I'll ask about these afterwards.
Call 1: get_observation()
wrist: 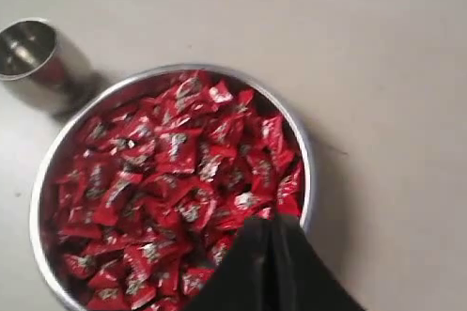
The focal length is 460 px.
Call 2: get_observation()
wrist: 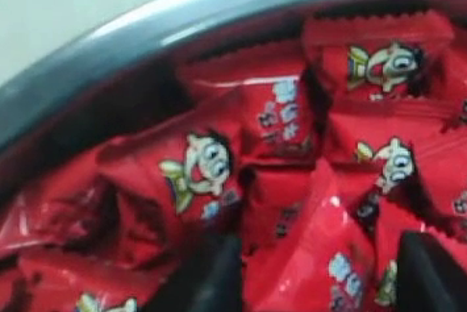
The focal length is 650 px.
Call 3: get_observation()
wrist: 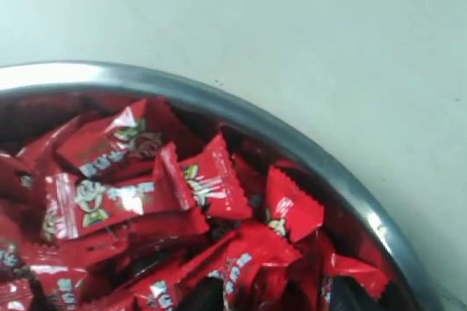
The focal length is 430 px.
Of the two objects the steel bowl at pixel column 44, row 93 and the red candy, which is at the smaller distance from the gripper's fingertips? The red candy.
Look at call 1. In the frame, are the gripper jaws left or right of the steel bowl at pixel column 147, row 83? Right.
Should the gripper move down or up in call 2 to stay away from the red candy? Down.
